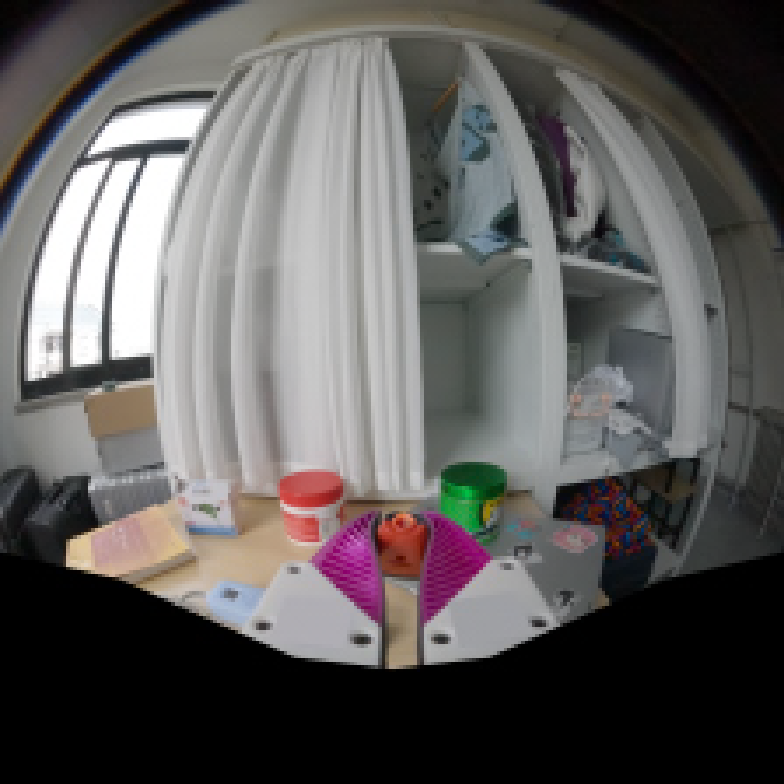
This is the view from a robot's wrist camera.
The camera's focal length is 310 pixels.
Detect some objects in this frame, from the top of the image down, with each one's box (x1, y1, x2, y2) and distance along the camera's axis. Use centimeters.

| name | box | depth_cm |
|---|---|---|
| white curtain | [154, 38, 424, 497] | 48.0 |
| small white box | [564, 416, 606, 455] | 53.4 |
| green plastic jar | [441, 462, 508, 542] | 34.8 |
| white jar with red lid | [280, 469, 343, 546] | 37.8 |
| small white box | [178, 480, 242, 536] | 38.1 |
| colorful patterned bag | [556, 480, 654, 560] | 63.8 |
| gray laptop | [486, 508, 606, 623] | 29.0 |

